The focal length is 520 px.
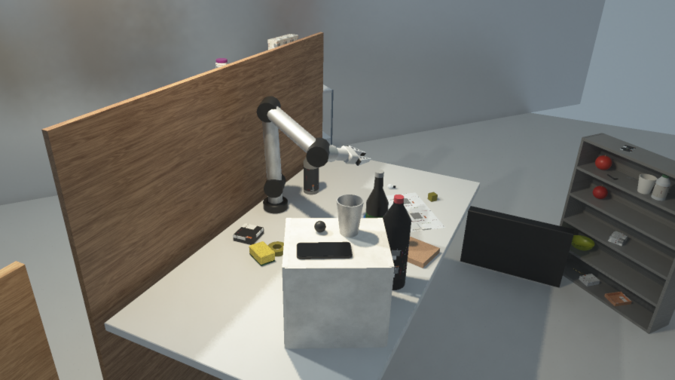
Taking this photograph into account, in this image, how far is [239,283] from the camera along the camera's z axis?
65.55 inches

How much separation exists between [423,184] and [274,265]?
87.4 centimetres

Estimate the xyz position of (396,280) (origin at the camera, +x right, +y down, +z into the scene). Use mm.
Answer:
(185, 284, 1636)

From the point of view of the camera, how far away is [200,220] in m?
1.853

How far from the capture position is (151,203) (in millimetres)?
1602

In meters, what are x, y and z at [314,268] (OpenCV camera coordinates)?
(-0.057, 0.195, 1.299)

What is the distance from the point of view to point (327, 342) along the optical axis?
1.411 m

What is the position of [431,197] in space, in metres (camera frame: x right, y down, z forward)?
(0.390, 0.030, 2.177)

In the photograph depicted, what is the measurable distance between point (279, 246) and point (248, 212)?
0.943ft

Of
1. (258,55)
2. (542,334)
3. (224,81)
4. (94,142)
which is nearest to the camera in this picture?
(94,142)

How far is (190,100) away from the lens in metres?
1.667

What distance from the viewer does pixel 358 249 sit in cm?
137.5

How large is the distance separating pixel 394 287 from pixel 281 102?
37.68 inches

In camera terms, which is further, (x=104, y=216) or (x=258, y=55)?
(x=258, y=55)

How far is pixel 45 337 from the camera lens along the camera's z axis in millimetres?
1851

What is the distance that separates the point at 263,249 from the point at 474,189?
102.4cm

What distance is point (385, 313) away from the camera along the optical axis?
4.507 ft

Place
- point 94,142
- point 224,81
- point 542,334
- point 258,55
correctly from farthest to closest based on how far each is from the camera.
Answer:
point 542,334, point 258,55, point 224,81, point 94,142

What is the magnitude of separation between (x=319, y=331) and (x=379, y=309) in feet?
0.560

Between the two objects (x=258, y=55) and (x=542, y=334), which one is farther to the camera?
(x=542, y=334)

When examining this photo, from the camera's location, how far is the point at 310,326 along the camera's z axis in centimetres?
138.3

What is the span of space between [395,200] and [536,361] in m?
1.481
